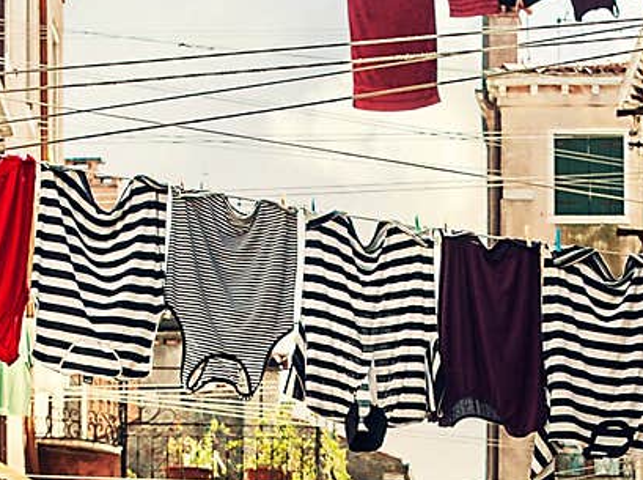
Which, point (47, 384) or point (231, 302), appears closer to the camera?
point (231, 302)

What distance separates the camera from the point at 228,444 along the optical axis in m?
45.1

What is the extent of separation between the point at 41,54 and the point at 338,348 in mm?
29432

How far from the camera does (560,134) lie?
4999 cm

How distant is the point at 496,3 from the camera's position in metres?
22.7

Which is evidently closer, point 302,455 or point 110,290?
point 110,290

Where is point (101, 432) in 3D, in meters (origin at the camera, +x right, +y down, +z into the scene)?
(-3.32, 2.89, 44.57)

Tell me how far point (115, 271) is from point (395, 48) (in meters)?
4.74

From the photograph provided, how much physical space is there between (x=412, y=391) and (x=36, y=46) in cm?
2835

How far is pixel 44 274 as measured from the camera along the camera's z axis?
18.3 m

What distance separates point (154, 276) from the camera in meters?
18.5

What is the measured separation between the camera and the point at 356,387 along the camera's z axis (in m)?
18.6

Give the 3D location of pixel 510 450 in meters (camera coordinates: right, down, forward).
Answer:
(3.16, 3.53, 49.26)

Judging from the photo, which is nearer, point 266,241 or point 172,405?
point 266,241

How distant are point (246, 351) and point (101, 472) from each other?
24.7 m

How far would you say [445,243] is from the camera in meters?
18.8

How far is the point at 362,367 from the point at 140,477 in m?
25.2

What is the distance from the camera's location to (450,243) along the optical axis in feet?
61.8

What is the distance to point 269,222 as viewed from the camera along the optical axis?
1870 centimetres

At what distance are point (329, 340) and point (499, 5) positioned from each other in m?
5.01

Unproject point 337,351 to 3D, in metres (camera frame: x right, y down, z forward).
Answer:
(0.10, 0.70, 18.53)
